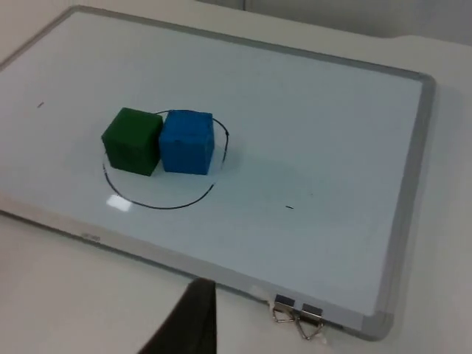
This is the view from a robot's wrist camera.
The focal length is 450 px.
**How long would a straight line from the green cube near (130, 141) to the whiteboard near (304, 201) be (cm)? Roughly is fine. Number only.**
19

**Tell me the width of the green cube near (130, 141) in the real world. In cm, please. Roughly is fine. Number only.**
6

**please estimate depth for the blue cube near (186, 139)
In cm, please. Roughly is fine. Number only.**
47

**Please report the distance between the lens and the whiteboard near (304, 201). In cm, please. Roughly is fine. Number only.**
48

